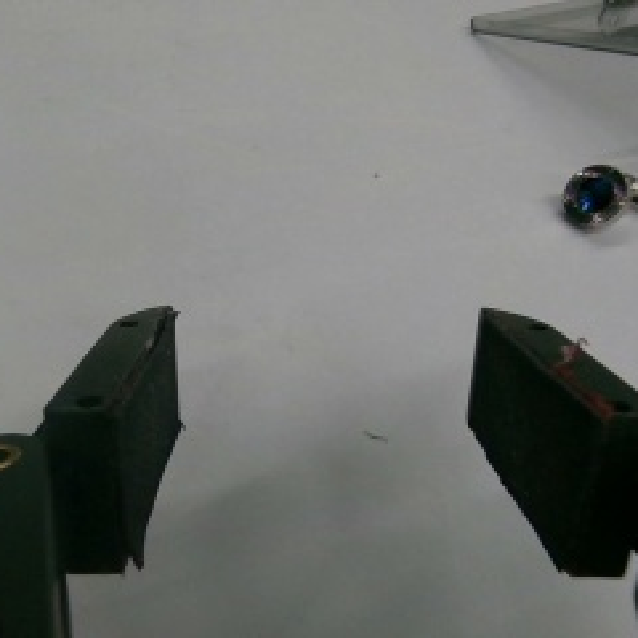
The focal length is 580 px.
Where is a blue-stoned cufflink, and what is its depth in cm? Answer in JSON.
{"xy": [604, 192], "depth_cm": 17.1}
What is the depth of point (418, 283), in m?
0.160
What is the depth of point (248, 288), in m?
0.157
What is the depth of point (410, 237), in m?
0.172
